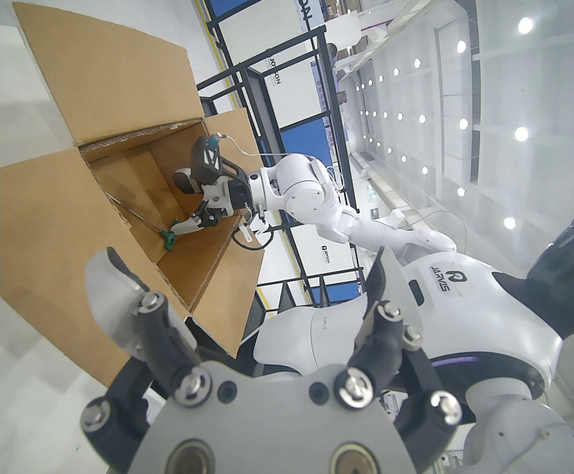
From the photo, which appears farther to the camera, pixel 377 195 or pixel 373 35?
pixel 377 195

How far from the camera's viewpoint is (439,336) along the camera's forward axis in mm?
355

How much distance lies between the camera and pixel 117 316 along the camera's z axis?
0.256ft

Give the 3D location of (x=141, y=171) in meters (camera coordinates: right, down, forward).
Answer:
(-0.284, -0.148, 0.449)

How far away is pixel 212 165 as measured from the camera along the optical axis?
11.50 inches

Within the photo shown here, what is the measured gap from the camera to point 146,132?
278 mm

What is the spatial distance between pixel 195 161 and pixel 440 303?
47.1cm

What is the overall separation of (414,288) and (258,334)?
1.480 ft

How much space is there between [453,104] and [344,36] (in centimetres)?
237.0

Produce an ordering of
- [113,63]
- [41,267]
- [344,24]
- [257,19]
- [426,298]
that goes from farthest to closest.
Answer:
[344,24] > [257,19] > [426,298] > [113,63] > [41,267]

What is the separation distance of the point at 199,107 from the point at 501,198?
5.188m

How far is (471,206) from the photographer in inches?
160.87

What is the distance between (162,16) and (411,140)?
215.26 inches

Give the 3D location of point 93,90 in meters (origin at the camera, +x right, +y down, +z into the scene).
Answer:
(-0.181, -0.151, 0.199)

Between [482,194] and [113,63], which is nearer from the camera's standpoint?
[113,63]

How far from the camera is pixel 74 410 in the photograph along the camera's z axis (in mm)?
261

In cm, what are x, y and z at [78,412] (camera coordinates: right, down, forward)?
(-26.9, 23.5, 26.4)

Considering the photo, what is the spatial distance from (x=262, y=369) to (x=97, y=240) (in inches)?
22.02

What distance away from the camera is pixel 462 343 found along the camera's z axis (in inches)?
13.06

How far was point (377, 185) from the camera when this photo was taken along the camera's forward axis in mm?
5746

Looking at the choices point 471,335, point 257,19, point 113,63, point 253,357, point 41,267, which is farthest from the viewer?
point 257,19

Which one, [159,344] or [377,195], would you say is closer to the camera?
[159,344]

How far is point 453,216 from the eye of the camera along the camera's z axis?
427.5cm
